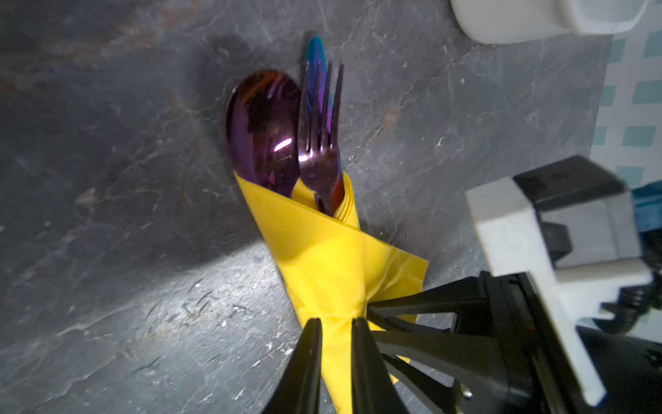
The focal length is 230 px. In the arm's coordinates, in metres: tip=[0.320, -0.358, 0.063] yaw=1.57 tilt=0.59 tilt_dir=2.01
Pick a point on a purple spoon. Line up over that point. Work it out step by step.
Purple spoon: at (263, 105)
Where the gripper would land: (296, 285)
Offset right in the image ~ -0.012 m
Offset up in the image ~ 0.085 m
Image right, in the arm's axes = (cos(yaw), sin(yaw)) = (cos(1.57), sin(1.57)) = (0.001, 1.000)
Image up, in the arm's axes = (-sin(yaw), cos(yaw)) = (-1.000, 0.001)
Move = offset right * image right + offset up * image up = -0.012 * (0.001, 1.000) + 0.085 * (-1.000, 0.001) = (-0.085, -0.012) m
New position = tip + move = (0.320, -0.358) + (-0.085, -0.012) = (0.235, -0.370) m
Length of the move = sqrt((-0.085)**2 + (-0.012)**2) = 0.086 m
Already lined up (within 0.02 m)? 0.086 >= 0.02, so no
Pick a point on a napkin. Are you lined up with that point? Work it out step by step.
Napkin: at (341, 269)
Where the gripper would land: (296, 285)
Offset right in the image ~ 0.028 m
Offset up in the image ~ 0.002 m
Image right, in the arm's axes = (cos(yaw), sin(yaw)) = (cos(1.57), sin(1.57)) = (0.001, 1.000)
Image up, in the arm's axes = (-sin(yaw), cos(yaw)) = (-1.000, 0.001)
Move = offset right * image right + offset up * image up = 0.028 * (0.001, 1.000) + 0.002 * (-1.000, 0.001) = (-0.002, 0.028) m
New position = tip + move = (0.320, -0.358) + (-0.002, 0.028) = (0.318, -0.330) m
Length of the move = sqrt((-0.002)**2 + 0.028**2) = 0.028 m
Lined up (within 0.02 m)? 0.028 >= 0.02, so no
